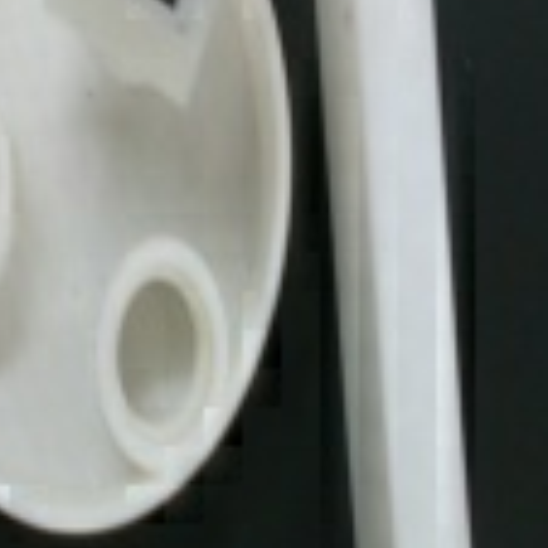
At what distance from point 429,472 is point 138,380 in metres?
0.078

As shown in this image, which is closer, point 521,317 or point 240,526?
point 240,526

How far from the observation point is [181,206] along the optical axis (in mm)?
206

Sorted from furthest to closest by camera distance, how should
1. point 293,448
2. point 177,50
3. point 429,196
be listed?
point 293,448 → point 429,196 → point 177,50

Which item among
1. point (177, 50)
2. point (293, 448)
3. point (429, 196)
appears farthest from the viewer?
point (293, 448)

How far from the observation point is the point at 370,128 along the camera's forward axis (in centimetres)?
20.0

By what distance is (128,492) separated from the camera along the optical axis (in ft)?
0.624

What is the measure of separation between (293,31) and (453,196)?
56 millimetres

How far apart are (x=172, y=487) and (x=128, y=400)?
0.024 meters

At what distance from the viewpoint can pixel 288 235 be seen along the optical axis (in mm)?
224

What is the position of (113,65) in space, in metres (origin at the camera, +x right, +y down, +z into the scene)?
(-0.038, -0.028, 0.183)

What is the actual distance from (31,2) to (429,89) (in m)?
0.103

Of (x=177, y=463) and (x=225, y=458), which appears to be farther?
(x=225, y=458)

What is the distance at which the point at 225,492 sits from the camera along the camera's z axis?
218 millimetres

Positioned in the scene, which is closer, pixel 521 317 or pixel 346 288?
pixel 346 288

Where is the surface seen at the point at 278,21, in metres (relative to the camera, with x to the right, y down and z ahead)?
(0.001, -0.041, 0.225)

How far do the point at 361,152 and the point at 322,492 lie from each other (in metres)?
0.060

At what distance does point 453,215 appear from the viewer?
0.237 meters

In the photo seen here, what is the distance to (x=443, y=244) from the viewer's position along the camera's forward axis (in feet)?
0.669

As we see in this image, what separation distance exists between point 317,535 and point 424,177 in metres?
0.067

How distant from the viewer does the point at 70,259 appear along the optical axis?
200 mm

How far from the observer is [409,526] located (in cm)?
20.0

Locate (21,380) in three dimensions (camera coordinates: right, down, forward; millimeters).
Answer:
(-66, 16, 195)
